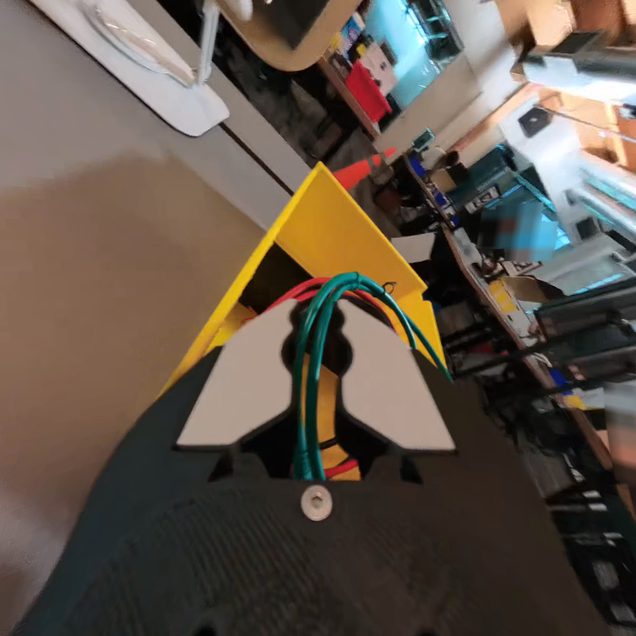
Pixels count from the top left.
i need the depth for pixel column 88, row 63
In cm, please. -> 26.2cm.
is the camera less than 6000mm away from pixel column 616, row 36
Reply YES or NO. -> YES.
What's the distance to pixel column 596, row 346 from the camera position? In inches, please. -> 35.8in.
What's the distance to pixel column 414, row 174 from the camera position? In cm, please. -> 361.7cm.
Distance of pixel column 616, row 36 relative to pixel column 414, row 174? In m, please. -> 2.782m.
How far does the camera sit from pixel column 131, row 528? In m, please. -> 0.049m.
